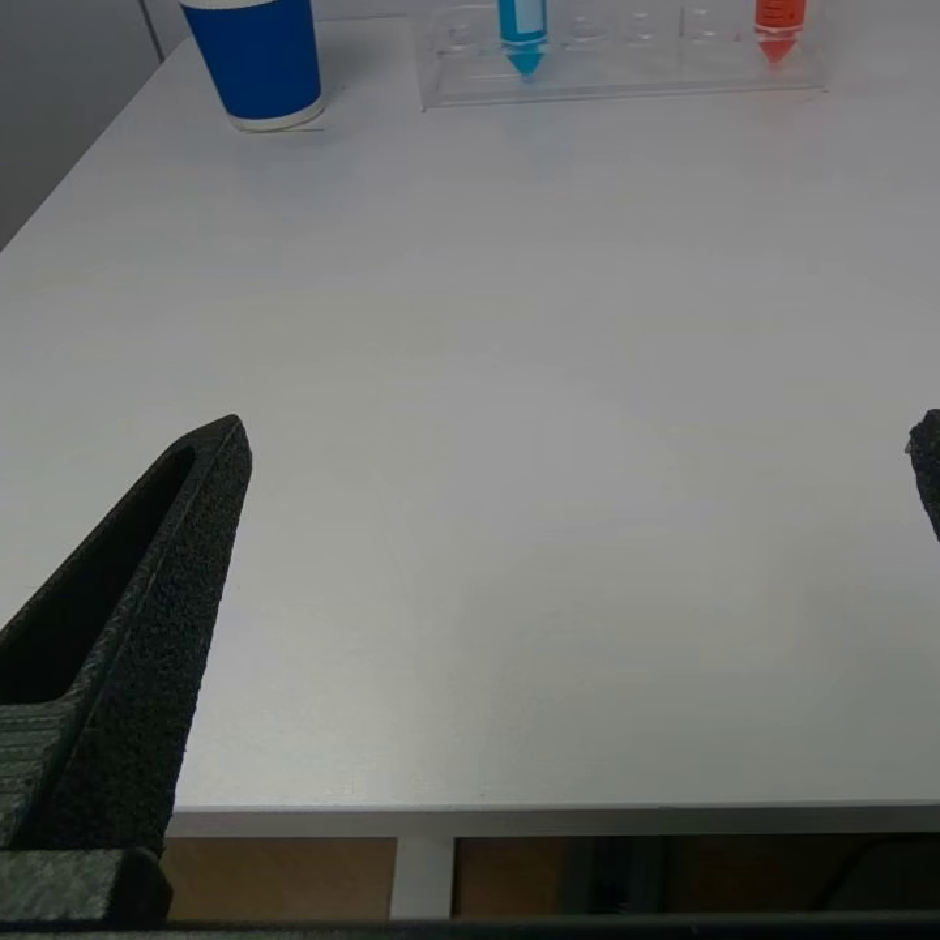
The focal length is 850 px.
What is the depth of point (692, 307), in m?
0.36
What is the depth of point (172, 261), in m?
0.41
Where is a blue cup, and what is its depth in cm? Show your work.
Pixel: (256, 41)
Edges: (207, 67), (316, 55)
Span in pixels = √((316 - 207)² + (67 - 55)²) = 110 px
Physical span ≈ 6.2 cm
Distance from the camera = focal length × physical span / span in pixels = 850 × 6.2 / 110 = 47.9 cm
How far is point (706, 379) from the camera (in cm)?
32.8
